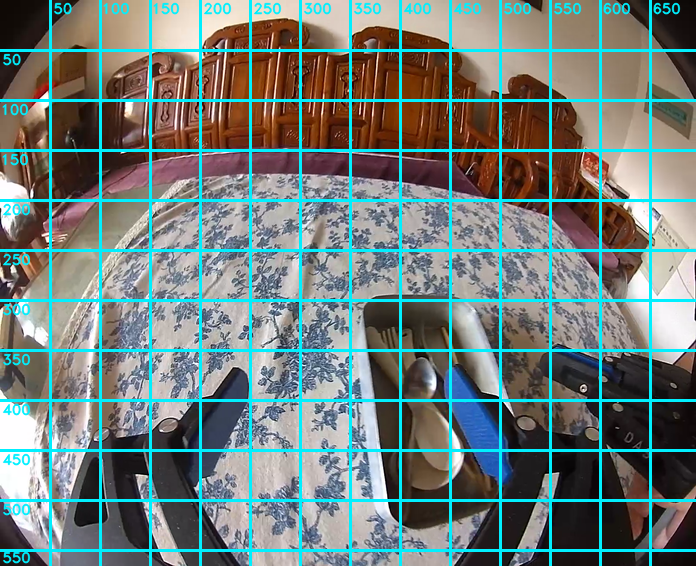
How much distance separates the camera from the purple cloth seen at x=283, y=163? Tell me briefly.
Depth: 89.5 centimetres.

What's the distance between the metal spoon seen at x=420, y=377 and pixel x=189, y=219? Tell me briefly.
About 46.0 centimetres, straight-line.

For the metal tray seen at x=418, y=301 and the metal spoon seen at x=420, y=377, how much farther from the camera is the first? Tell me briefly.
The metal tray seen at x=418, y=301 is 4.7 centimetres farther back.

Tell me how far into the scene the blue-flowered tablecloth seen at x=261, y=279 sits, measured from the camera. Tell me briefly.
33.4 centimetres.

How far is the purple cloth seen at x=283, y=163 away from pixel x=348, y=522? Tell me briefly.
About 103.0 centimetres.

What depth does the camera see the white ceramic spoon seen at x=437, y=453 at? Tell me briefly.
The white ceramic spoon seen at x=437, y=453 sits about 18.4 centimetres away.

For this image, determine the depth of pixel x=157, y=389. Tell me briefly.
21.4 centimetres or so.

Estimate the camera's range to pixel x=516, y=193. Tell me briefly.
I'd say 74.3 centimetres.

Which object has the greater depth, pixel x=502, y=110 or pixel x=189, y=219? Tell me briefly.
pixel x=502, y=110

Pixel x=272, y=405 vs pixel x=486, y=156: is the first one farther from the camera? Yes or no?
no

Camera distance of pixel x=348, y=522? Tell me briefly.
Approximately 16.0 centimetres.

